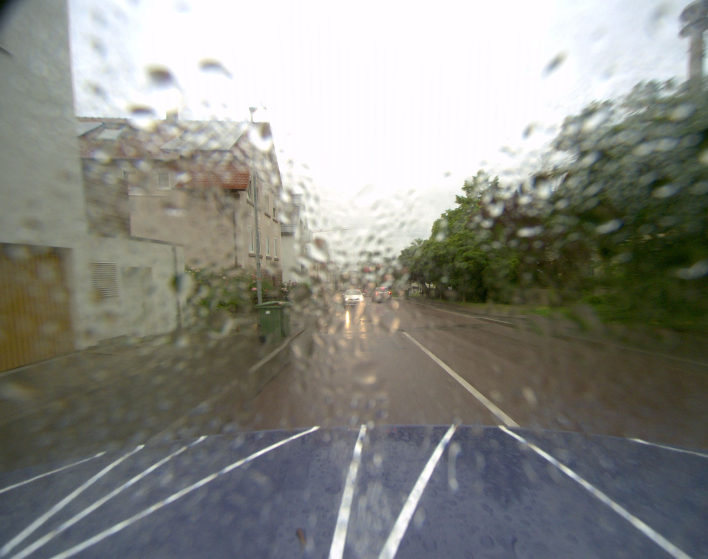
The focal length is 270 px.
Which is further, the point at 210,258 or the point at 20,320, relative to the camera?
the point at 210,258

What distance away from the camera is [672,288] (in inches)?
337

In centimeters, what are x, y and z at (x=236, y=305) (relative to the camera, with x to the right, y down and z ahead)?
(-453, 104, 1057)

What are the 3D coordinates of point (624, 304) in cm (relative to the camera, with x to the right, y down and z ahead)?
(802, 75, 755)

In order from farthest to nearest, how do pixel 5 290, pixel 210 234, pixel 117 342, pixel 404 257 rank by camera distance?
pixel 404 257 > pixel 210 234 > pixel 117 342 > pixel 5 290

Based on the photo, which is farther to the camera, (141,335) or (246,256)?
(246,256)

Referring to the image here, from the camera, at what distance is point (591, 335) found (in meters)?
7.21

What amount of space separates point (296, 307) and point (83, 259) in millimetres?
12349

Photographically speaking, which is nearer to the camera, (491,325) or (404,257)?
(491,325)

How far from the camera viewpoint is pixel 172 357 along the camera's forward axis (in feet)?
21.5

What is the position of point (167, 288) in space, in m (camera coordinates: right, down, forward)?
(-6.12, 0.30, 9.09)

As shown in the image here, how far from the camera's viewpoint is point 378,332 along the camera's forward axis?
1004cm

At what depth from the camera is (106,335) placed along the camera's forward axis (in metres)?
7.04

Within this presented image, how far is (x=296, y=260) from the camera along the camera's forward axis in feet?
93.6

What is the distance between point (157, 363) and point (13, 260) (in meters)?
3.01

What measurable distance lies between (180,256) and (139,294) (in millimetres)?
1867

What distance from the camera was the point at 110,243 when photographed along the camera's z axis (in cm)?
725

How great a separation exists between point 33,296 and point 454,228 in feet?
85.0

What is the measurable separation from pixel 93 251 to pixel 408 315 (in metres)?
13.2

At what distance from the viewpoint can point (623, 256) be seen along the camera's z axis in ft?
23.9

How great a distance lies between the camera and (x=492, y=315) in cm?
1283

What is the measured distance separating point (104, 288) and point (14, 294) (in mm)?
1872

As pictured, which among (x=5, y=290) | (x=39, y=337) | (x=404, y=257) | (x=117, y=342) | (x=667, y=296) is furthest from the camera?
(x=404, y=257)
